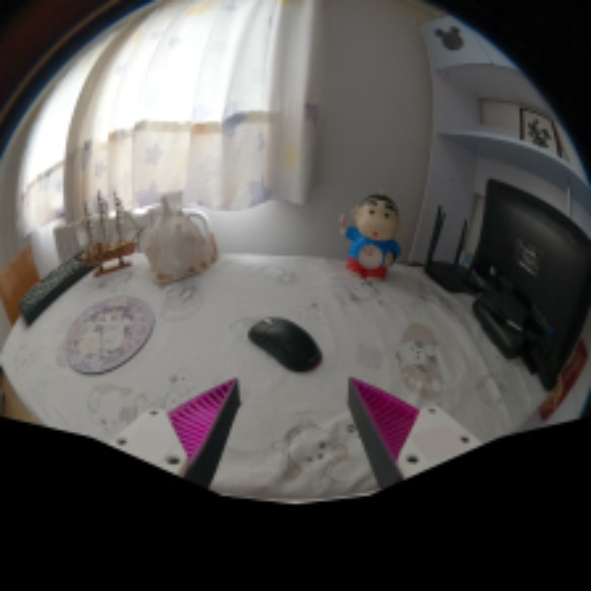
**Question:** Scanning the photo bottom row first and moving up, which gets encountered earlier, the black computer mouse @ (283, 341) or the cartoon figurine @ (370, 244)?
A: the cartoon figurine B: the black computer mouse
**Answer:** B: the black computer mouse

**Question:** If the camera may only move in a straight line, which of the black computer mouse @ (283, 341) or the cartoon figurine @ (370, 244) is the shorter trip to bump?
A: the cartoon figurine B: the black computer mouse
**Answer:** B: the black computer mouse

